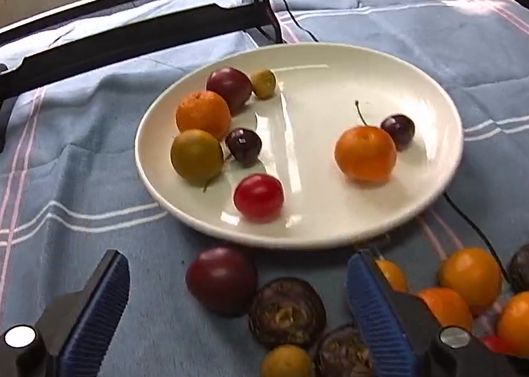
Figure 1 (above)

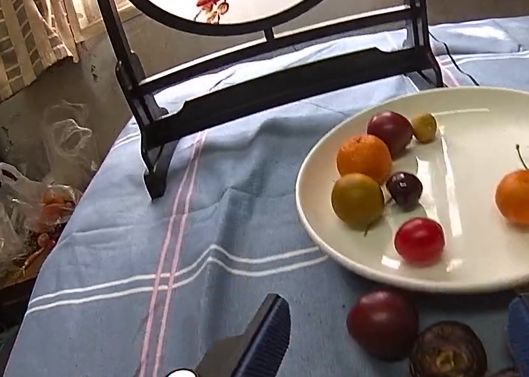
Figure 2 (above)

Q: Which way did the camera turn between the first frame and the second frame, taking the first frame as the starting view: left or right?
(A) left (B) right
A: (A)
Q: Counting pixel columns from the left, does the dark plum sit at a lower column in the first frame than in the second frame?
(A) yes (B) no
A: (A)
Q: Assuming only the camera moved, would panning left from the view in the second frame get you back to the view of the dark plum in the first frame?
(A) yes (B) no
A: (B)
